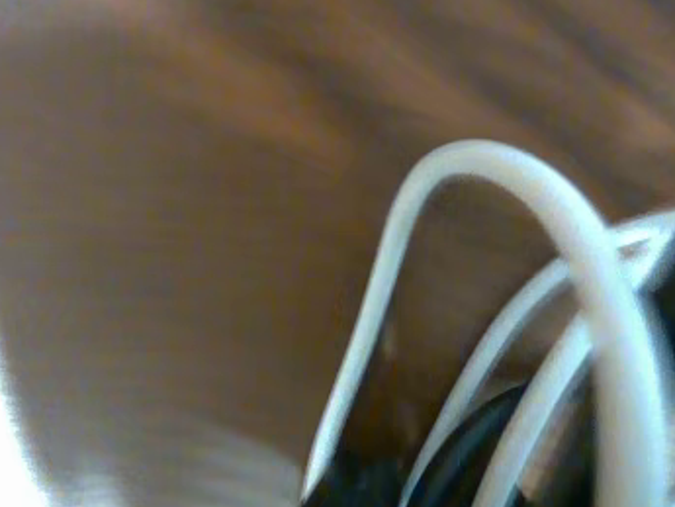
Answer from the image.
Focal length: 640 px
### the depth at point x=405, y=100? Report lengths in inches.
Around 3.0 in.

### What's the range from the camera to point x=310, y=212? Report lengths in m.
0.079 m, roughly.

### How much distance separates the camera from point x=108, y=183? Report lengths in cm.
It's roughly 7.3 cm from the lens.

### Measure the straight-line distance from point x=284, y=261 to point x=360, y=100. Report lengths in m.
My estimate is 0.022 m.

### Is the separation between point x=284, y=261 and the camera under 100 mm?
yes

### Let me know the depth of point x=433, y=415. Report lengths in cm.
Close to 9.4 cm.

